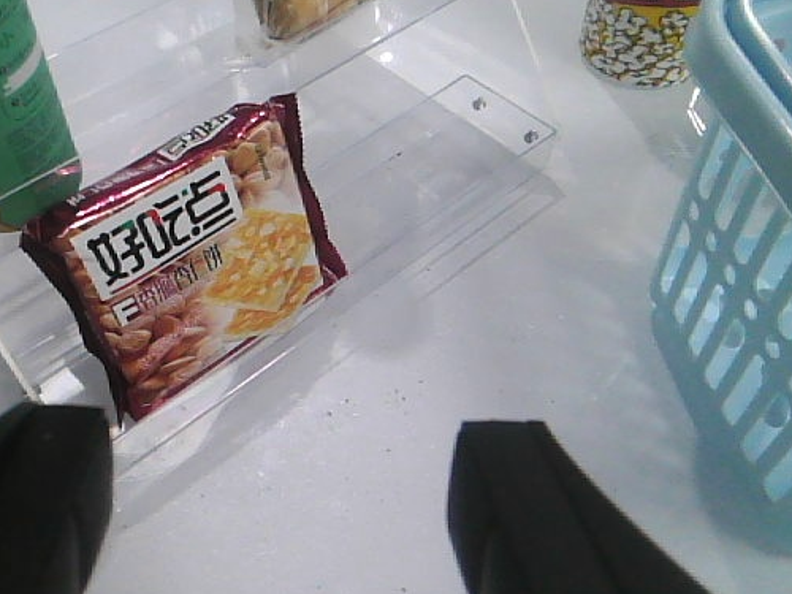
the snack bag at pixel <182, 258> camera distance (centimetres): 36.1
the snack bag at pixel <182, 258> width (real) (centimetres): 13.2
